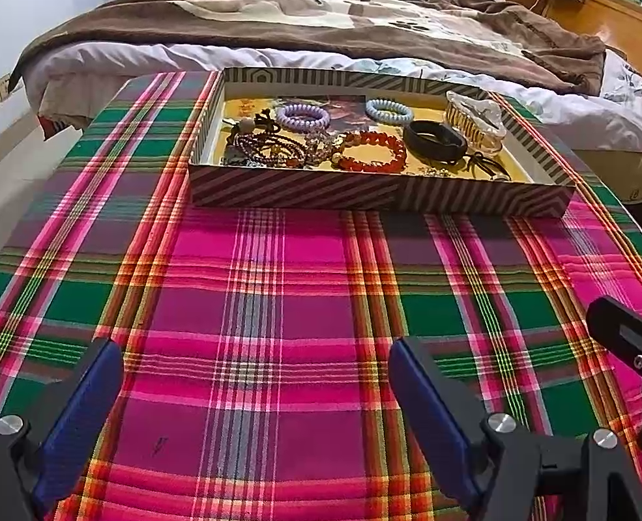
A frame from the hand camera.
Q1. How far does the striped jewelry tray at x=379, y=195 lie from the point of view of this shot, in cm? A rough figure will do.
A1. 28 cm.

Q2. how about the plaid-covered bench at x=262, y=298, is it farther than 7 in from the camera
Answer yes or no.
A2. Yes.

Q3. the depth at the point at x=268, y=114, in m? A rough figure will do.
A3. 0.37 m.

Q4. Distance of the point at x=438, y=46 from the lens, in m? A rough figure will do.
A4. 0.95 m.

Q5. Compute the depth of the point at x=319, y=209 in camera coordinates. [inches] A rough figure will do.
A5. 11 in.

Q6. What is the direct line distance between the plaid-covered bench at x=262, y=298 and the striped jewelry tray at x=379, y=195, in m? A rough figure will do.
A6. 0.12 m.

